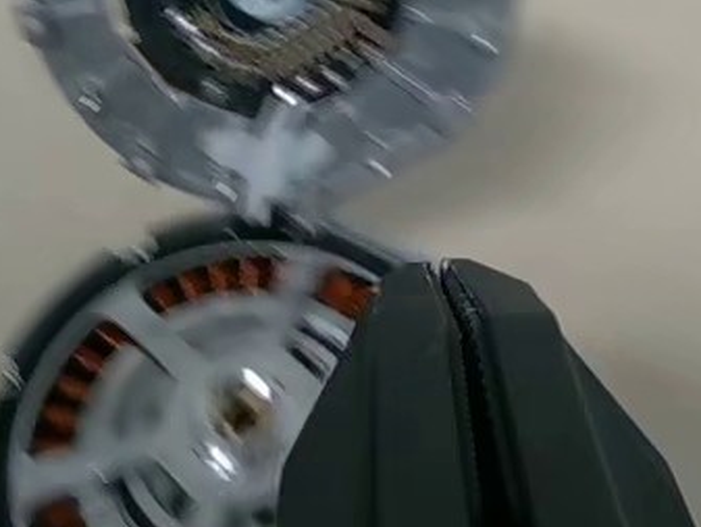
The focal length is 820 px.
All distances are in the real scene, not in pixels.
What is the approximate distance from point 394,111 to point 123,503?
0.079 m

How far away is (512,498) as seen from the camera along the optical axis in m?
0.063

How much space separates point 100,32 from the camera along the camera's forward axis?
0.146 metres

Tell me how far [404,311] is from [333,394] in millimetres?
12

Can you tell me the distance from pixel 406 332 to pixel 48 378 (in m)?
0.082

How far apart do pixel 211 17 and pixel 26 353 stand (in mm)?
66

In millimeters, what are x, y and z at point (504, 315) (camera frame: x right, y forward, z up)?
(14, 78, -5)

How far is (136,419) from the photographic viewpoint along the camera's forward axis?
13.8 centimetres

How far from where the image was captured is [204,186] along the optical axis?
155 millimetres

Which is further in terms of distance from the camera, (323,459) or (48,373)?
(48,373)

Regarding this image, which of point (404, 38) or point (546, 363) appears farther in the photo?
point (404, 38)

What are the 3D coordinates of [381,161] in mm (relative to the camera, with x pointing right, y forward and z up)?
(6, 150, 19)

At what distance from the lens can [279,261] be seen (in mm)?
151

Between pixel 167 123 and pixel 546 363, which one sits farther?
pixel 167 123

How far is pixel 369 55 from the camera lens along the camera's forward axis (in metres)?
0.144

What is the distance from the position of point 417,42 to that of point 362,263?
0.041 metres

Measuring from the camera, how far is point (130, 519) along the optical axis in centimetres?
13.1

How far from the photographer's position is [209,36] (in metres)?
0.147

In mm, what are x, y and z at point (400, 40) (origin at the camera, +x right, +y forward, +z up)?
(9, 141, 39)

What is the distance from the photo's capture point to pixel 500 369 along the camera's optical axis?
7.2cm

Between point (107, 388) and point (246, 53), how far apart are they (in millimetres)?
64
